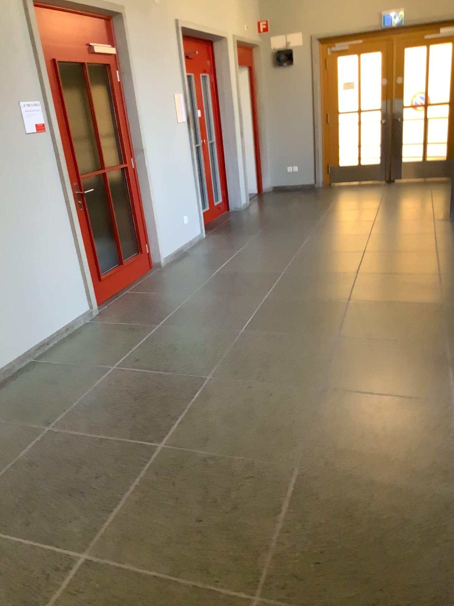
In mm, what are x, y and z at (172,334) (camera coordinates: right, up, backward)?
(-398, -279, -3736)

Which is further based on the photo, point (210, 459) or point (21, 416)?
point (21, 416)

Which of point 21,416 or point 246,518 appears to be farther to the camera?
point 21,416

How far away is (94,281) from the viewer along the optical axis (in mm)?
4332

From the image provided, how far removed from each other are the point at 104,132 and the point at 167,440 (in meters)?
3.11

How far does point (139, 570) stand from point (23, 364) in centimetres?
203

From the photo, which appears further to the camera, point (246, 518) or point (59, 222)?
point (59, 222)

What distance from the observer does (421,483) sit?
2098 millimetres

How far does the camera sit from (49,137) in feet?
12.2

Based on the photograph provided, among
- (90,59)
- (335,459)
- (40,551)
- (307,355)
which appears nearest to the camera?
(40,551)

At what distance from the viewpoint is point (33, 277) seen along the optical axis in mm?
3600

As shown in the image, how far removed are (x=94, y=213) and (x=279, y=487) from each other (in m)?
3.08

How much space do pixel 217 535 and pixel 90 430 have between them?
3.37 ft

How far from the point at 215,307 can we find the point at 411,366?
1699mm

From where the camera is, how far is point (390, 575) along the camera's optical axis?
5.58 ft

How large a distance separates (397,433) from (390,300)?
66.6 inches

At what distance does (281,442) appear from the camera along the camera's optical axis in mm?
2428

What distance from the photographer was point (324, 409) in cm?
264

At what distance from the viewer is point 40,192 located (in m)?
3.65

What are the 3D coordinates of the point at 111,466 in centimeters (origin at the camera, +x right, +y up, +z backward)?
(-55, -81, -238)

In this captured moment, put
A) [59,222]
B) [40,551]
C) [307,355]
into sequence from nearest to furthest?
[40,551] < [307,355] < [59,222]

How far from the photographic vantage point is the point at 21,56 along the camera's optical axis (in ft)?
11.2

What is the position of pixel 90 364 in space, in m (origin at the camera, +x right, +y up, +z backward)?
(-0.92, -0.46, -3.40)
